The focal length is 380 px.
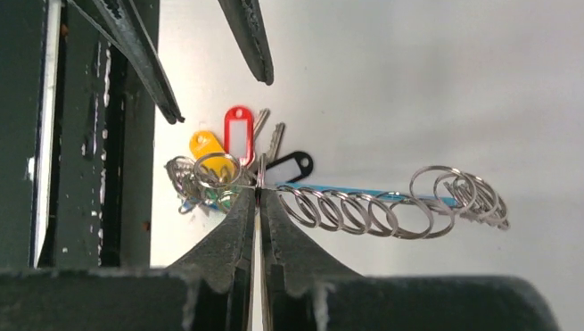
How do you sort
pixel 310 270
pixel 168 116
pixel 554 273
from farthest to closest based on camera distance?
1. pixel 554 273
2. pixel 168 116
3. pixel 310 270

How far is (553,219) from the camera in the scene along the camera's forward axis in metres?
0.287

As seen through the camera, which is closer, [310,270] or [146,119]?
[310,270]

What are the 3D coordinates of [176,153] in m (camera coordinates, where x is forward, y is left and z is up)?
(0.301, 0.093, 0.009)

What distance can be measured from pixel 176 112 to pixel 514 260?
0.885ft

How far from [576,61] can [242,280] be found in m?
0.324

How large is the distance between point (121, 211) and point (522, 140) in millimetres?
317

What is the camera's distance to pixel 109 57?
0.305 m

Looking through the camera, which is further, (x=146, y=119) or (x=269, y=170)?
(x=146, y=119)

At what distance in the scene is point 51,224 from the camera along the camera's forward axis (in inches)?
11.87

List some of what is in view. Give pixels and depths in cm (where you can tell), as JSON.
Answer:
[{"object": "red tag", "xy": [238, 135], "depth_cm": 29.8}, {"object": "keyring", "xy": [379, 208]}]

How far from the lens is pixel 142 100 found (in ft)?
1.050

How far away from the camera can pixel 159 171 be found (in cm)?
30.2

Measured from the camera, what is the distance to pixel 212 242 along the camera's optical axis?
0.300ft

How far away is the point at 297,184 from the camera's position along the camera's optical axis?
29.5 cm

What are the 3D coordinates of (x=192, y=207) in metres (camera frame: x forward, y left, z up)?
(0.299, 0.079, -0.033)

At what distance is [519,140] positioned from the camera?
291 millimetres

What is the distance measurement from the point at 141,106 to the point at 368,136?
0.627ft
